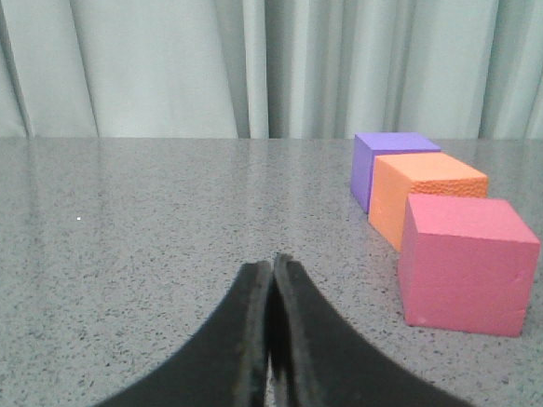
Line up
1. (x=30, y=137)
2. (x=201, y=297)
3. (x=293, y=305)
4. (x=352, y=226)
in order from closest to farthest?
(x=293, y=305), (x=201, y=297), (x=352, y=226), (x=30, y=137)

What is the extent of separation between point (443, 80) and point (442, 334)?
0.481m

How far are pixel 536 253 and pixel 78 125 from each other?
1.935ft

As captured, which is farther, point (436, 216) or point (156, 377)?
point (436, 216)

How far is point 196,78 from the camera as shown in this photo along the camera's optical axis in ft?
2.049

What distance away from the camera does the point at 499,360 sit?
23.8 centimetres

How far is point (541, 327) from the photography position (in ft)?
0.863

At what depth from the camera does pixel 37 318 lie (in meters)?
0.267

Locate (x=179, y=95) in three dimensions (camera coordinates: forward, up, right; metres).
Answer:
(0.634, 0.151, -0.129)

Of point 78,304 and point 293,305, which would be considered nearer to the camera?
point 293,305

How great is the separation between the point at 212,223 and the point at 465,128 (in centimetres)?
44.8

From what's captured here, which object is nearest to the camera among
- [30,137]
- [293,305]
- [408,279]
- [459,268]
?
[293,305]

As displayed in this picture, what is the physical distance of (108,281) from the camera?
11.91 inches

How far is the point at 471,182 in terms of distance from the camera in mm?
324

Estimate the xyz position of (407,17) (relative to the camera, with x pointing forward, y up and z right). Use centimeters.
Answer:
(63.9, 26.3, 19.2)

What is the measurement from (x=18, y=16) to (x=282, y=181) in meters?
0.404

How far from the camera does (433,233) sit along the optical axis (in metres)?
0.242

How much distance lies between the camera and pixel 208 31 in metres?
0.600

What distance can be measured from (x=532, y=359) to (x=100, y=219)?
32.6 centimetres

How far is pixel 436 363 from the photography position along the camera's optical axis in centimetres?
23.6

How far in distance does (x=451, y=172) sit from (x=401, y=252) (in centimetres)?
7.9

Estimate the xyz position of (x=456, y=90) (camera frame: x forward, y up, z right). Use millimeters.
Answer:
(645, 159, 262)

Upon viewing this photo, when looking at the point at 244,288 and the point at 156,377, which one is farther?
the point at 244,288
